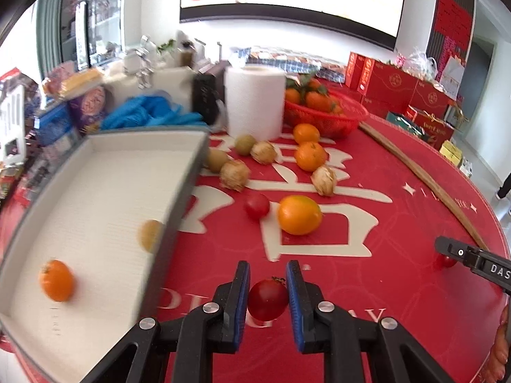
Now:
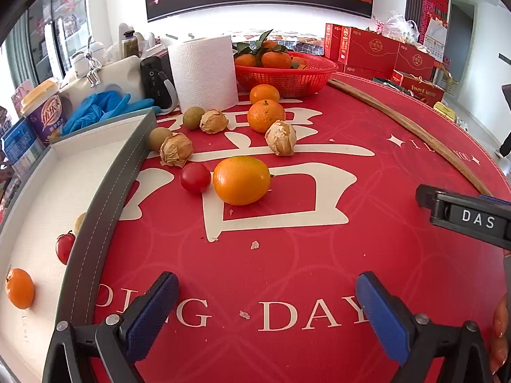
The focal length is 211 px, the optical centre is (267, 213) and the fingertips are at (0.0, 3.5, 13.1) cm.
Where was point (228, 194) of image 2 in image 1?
[290, 225]
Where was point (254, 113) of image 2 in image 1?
[303, 153]
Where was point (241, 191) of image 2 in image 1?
[301, 225]
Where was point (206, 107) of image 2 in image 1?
[256, 136]
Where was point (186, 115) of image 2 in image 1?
[239, 141]
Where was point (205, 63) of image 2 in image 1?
[262, 97]
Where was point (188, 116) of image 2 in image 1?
[242, 143]
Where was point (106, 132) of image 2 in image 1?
[154, 138]
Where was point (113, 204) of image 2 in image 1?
[178, 216]
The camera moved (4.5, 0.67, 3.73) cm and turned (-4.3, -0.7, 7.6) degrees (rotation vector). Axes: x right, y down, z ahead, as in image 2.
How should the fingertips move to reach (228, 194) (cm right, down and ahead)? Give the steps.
Match in image 1: (290, 225)
Lens distortion: small
Corrected for the turn = (290, 225) rotated by (4.3, 0.7, -7.6) degrees = (293, 206)
Shift in x = 293 - 228 = 65 px
Pixels from centre = 293 - 267 = 26 px
Depth = (focal length · move right - pixels from centre · move ahead) / shift = (211 · 4.5 - 26 · 3.73) / 65 = (949.5 - 96.98) / 65 = 852.52 / 65 = 13.1 cm
Right of the camera = (x - centre x) · depth / focal length = (228 - 267) · 13.1 / 211 = -2.4 cm
Down from the camera = (y - centre y) · depth / focal length = (194 - 213) · 13.1 / 211 = -1.2 cm
Offset = (right, down, depth) - fingertips = (-2.4, -1.2, 13.1) - (0.0, 3.5, 13.1) = (-2.4, -4.7, 0.0) cm
Between the fingers? no
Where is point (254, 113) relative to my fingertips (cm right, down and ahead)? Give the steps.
Match in image 1: (303, 153)
Lens distortion: small
Corrected for the turn = (303, 153) rotated by (4.3, 0.7, -7.6) degrees = (297, 131)
Shift in x = 297 - 254 = 43 px
Pixels from centre = 297 - 267 = 30 px
Depth = (focal length · move right - pixels from centre · move ahead) / shift = (211 · 4.5 - 30 · 3.73) / 43 = (949.5 - 111.9) / 43 = 837.6 / 43 = 19.5 cm
Right of the camera ≈ -1.2 cm
Down from the camera ≈ -10.1 cm
Offset = (right, down, depth) - fingertips = (-1.2, -10.1, 19.5) - (0.0, 3.5, 13.1) = (-1.2, -13.6, 6.4) cm
Between the fingers? no
